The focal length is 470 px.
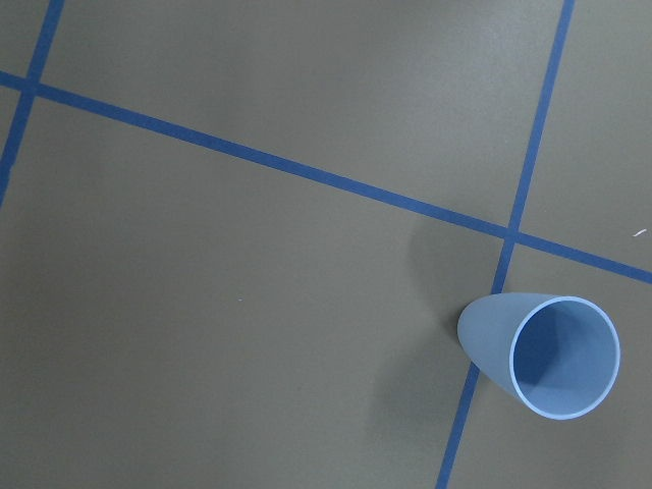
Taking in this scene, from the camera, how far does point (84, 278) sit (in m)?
0.36

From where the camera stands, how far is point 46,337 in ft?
1.17

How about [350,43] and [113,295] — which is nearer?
[113,295]

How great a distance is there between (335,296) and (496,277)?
5.56 inches

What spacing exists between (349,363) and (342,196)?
0.14 meters

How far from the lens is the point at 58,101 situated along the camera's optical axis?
1.163ft

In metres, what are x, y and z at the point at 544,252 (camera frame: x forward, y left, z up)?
(0.415, -0.191, -0.004)

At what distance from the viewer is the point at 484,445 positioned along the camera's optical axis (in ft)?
1.34

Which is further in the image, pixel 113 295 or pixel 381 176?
pixel 381 176

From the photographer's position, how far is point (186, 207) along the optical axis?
36.9 cm

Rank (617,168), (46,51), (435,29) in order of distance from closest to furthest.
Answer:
(46,51), (435,29), (617,168)

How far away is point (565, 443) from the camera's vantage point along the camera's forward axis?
42.0 centimetres

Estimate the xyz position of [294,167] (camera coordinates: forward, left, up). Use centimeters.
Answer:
(38.1, 2.5, 6.4)

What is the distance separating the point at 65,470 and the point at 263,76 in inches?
13.37

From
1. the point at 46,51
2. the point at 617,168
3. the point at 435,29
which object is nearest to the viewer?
the point at 46,51

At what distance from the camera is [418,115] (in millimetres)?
396

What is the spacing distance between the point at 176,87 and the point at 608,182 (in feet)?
1.24

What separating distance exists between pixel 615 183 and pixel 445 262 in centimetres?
17.5

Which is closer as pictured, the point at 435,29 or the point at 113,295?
the point at 113,295

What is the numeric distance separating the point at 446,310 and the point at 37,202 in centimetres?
33.3

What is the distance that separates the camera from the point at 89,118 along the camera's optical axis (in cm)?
35.8

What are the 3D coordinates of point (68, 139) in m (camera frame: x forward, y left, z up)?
(0.356, 0.194, 0.082)

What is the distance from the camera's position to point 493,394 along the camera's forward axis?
40.9cm
